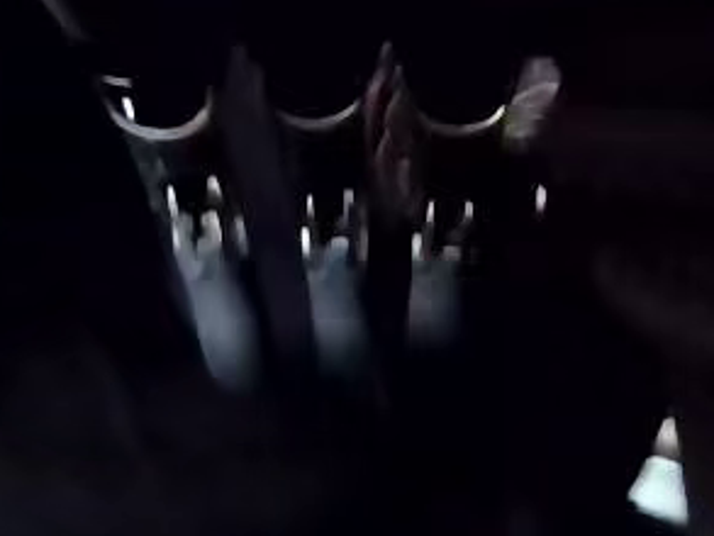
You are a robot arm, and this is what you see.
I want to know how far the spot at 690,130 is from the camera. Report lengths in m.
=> The spot at 690,130 sits about 0.055 m away.
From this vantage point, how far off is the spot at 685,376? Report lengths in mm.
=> I'd say 59 mm.
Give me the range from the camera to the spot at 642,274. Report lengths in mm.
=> I'd say 58 mm.
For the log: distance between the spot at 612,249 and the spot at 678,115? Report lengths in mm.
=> Straight line: 10 mm.
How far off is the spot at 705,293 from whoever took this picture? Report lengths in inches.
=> The camera is 2.2 in from the spot at 705,293.
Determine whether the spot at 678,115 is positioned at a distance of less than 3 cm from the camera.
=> No.
